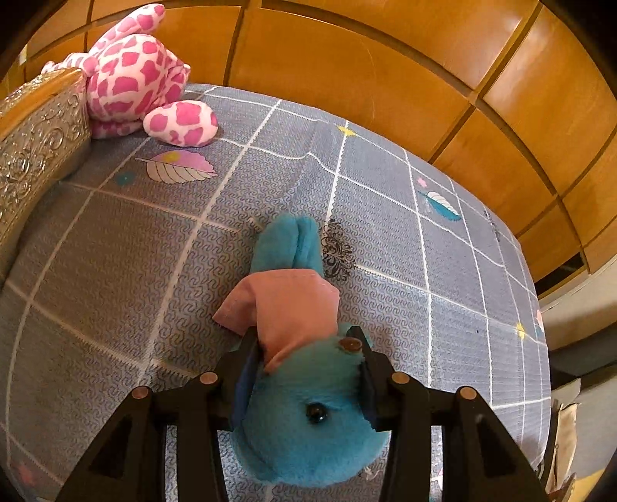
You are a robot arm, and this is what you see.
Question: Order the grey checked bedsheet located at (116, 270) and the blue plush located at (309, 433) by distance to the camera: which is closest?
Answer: blue plush

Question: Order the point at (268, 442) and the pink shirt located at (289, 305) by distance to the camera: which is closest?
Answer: point at (268, 442)

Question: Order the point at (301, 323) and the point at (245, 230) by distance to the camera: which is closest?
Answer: point at (301, 323)

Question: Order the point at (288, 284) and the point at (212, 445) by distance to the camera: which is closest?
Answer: point at (212, 445)

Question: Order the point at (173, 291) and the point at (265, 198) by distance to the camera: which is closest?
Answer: point at (173, 291)

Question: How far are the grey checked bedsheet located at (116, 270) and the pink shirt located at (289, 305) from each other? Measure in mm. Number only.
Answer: 110

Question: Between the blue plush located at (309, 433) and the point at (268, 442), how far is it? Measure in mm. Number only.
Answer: 16

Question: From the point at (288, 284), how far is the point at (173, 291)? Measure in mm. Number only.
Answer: 68

